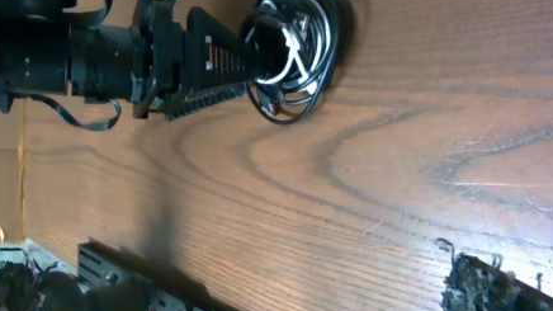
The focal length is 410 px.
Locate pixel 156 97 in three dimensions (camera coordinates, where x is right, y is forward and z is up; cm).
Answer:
(-9.0, 30.1, 4.4)

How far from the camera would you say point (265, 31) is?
0.333 m

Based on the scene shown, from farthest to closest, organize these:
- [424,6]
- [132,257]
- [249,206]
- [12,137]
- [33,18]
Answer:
1. [12,137]
2. [132,257]
3. [249,206]
4. [424,6]
5. [33,18]

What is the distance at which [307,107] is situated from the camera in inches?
13.72

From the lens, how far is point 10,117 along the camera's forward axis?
0.858m

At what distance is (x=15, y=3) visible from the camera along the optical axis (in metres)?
0.237

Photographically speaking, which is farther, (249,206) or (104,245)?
(104,245)

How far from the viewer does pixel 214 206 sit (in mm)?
444

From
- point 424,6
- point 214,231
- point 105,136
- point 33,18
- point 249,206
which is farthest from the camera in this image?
point 105,136

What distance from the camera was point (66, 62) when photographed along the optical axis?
0.880 ft

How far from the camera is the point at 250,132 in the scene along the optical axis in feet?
1.334

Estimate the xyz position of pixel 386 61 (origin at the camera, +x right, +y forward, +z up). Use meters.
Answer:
(0.080, 0.314, 0.070)

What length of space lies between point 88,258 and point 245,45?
46.4 cm

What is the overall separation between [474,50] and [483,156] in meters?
0.068

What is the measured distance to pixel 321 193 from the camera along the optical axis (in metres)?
0.354

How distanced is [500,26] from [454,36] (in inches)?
1.03

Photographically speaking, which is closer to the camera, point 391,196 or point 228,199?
point 391,196

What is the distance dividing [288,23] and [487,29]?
134mm

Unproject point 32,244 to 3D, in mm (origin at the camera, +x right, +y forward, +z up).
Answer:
(-539, 856, -197)

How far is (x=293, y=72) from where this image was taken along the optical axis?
330 millimetres

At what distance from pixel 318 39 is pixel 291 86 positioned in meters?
0.045

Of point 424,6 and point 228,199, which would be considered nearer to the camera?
point 424,6

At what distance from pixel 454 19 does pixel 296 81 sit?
0.118 metres
